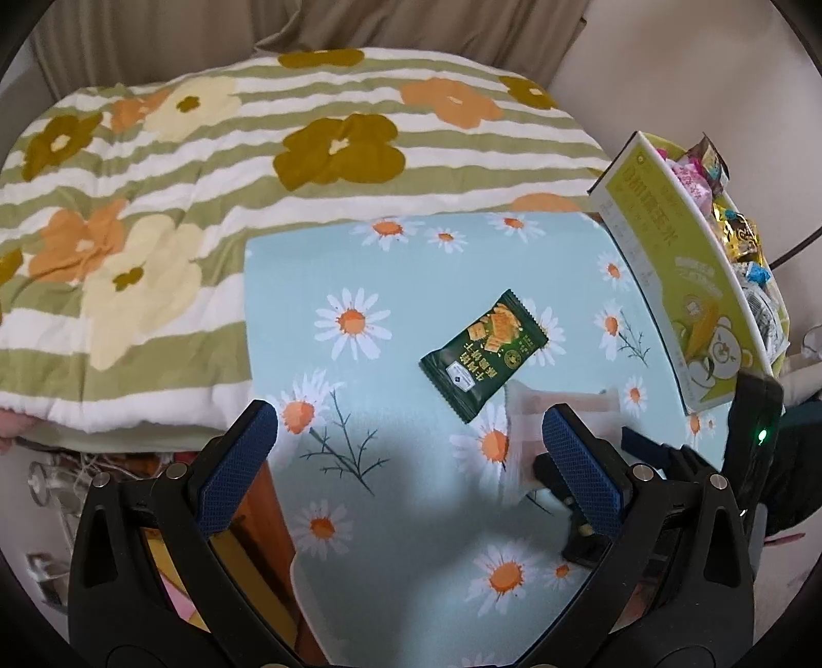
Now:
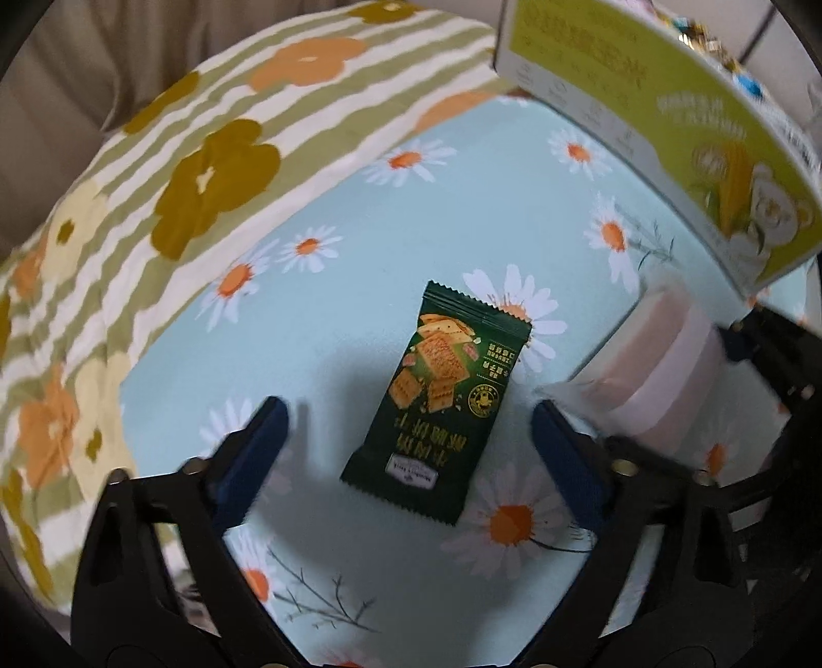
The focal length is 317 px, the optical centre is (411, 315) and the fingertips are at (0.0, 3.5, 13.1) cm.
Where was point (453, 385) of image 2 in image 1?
[501, 343]
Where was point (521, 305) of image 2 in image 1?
[546, 329]
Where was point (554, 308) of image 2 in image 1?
[562, 340]
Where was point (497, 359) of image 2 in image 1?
[526, 343]
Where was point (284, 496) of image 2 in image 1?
[371, 359]
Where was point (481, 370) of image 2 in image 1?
[517, 344]
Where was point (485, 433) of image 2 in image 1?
[506, 377]
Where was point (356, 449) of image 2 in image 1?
[438, 348]
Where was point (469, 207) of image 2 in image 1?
[540, 267]
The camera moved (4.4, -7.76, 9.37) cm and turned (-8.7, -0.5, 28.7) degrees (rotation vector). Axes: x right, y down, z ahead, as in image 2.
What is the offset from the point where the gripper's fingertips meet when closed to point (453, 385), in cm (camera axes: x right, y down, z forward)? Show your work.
Same point in image 1: (501, 343)
Lens distortion: small
Corrected for the turn = (501, 343) rotated by (8.7, 0.5, -28.7) degrees = (495, 249)
Disparity in y = 249 - 385 = -136 px
Pixels from centre = 249 - 315 = -66 px
Depth = (focal length * move down - pixels from centre * move ahead) / disparity = (317 * (-7.76) - (-66) * 9.37) / (-136) = (-2459.92 - (-618.42)) / (-136) = -1841.5 / (-136) = 13.5 cm
Right of the camera = (x - centre x) * depth / focal length = (453 - 411) * 13.5 / 317 = 1.8 cm
Down from the camera = (y - centre y) * depth / focal length = (385 - 315) * 13.5 / 317 = 3.0 cm
Offset = (right, down, depth) - fingertips = (1.8, 3.0, 13.5) - (0.0, 3.5, 13.1) = (1.8, -0.5, 0.4) cm
Between the fingers? maybe
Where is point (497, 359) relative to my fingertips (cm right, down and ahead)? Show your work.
Same point in image 1: (526, 343)
Lens distortion: small
Corrected for the turn = (526, 343) rotated by (8.7, 0.5, -28.7) degrees = (518, 236)
Disparity in y = 236 - 359 = -123 px
Pixels from centre = 236 - 315 = -79 px
Depth = (focal length * move down - pixels from centre * move ahead) / disparity = (317 * (-7.76) - (-79) * 9.37) / (-123) = (-2459.92 - (-740.23)) / (-123) = -1719.69 / (-123) = 14.0 cm
Right of the camera: about 4.0 cm
Down from the camera: about 2.0 cm
Offset = (right, down, depth) - fingertips = (4.0, 2.0, 14.0) - (0.0, 3.5, 13.1) = (4.0, -1.5, 0.9) cm
Between the fingers? maybe
